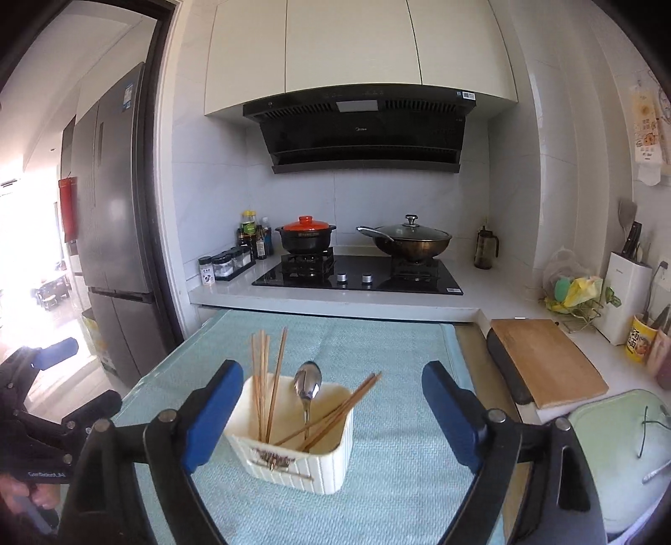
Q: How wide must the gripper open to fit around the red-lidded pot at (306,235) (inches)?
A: 7.9 inches
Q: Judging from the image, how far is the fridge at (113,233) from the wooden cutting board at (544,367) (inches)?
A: 60.8 inches
